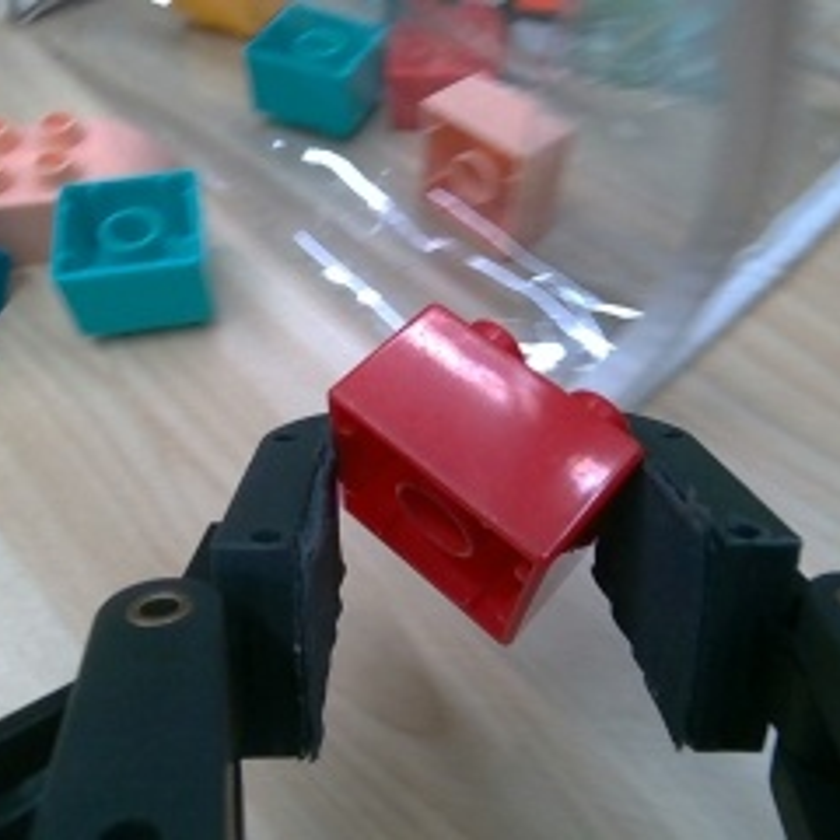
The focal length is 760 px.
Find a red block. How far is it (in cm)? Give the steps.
Pixel: (488, 460)
Edge pixels: (355, 369), (580, 542)
Size in the image = sqrt((580 - 355)^2 + (542 - 369)^2) = 284 px
Physical size: about 3.3 cm
Distance from the camera = focal length * physical size / size in the image = 760 * 3.3 / 284 = 8.8 cm
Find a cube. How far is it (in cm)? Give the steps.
Pixel: (313, 57)
Edge pixels: (246, 51), (378, 87)
Size in the image = sqrt((378 - 246)^2 + (87 - 51)^2) = 137 px
Physical size: about 3.7 cm
Distance from the camera = focal length * physical size / size in the image = 760 * 3.7 / 137 = 20.5 cm
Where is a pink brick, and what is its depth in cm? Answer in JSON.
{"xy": [26, 159], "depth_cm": 18.6}
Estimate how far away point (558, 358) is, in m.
0.18
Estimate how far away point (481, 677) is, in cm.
13.7
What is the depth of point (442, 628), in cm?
14.2
